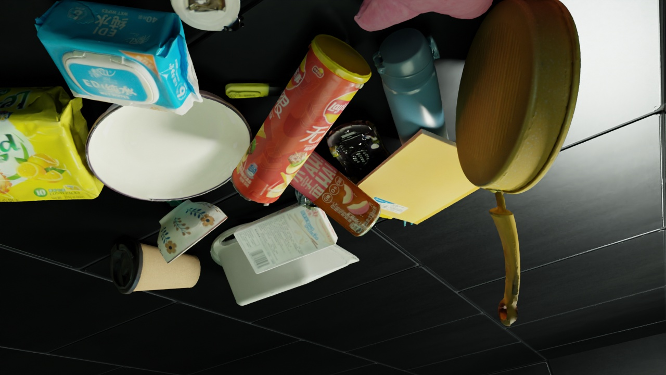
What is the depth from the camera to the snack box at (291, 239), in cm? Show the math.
Opposite edges: (243, 252), (328, 219)
Real size across the view ~ 15.3 cm
Size in pixels = sqrt((328 - 243)**2 + (252 - 219)**2) = 91 px
Focal length ~ 480 px
Distance from the camera = focal length * real size / size in pixels = 480 * 15.3 / 91 = 80.7 cm
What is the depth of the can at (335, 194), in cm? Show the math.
Opposite edges: (301, 167), (373, 225)
Real size across the view ~ 13.0 cm
Size in pixels = sqrt((373 - 301)**2 + (225 - 167)**2) = 92 px
Distance from the camera = focal length * real size / size in pixels = 480 * 13.0 / 92 = 67.8 cm
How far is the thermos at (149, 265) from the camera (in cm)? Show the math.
Opposite edges: (110, 265), (200, 265)
Real size across the view ~ 16.0 cm
Size in pixels = 200 - 110 = 90 px
Distance from the camera = focal length * real size / size in pixels = 480 * 16.0 / 90 = 85.3 cm
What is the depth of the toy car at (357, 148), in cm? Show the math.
Opposite edges: (340, 125), (373, 170)
Real size across the view ~ 7.8 cm
Size in pixels = sqrt((373 - 340)**2 + (170 - 125)**2) = 56 px
Distance from the camera = focal length * real size / size in pixels = 480 * 7.8 / 56 = 66.9 cm
